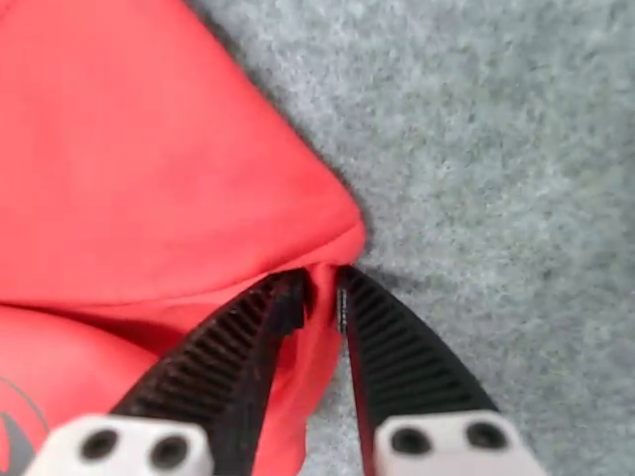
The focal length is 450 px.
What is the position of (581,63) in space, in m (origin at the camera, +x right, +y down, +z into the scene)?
(0.056, -0.035, 0.093)

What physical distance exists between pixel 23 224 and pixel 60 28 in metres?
0.06

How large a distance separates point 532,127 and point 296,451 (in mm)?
120

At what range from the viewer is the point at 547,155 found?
10.2 cm

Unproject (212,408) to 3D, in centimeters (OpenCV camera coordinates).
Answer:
(-1.8, 3.3, 8.4)

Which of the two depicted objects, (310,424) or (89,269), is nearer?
(89,269)

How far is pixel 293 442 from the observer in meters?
0.15

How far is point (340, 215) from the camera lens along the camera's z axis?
113mm

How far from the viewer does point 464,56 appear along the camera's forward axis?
0.09m

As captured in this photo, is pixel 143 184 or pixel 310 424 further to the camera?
pixel 310 424

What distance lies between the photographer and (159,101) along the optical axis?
0.10 meters

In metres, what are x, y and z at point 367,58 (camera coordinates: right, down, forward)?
(0.012, -0.037, 0.096)

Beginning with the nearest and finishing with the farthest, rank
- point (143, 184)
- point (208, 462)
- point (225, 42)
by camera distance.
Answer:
point (208, 462), point (225, 42), point (143, 184)

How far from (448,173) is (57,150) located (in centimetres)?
9.8

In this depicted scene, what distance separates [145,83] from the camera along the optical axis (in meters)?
0.10

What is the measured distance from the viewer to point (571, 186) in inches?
4.12

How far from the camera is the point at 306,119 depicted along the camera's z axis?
0.10 meters

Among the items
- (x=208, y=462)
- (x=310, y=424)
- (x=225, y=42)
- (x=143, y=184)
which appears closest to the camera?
(x=208, y=462)

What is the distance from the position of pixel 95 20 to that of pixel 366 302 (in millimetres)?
87

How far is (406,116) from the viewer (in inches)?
3.98

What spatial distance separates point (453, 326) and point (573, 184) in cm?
4.8

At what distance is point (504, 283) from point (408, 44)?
0.213ft
